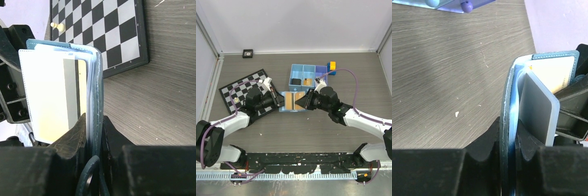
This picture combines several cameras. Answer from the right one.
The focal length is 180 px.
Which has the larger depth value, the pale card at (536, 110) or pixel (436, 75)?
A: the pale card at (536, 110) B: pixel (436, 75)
B
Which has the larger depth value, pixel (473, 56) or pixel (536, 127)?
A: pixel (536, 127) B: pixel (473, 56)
B
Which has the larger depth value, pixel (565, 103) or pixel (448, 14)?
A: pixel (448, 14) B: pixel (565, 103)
A
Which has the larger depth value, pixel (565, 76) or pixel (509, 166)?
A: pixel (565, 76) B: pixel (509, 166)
A
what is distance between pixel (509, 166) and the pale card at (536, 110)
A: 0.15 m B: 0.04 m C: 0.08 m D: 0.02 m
B
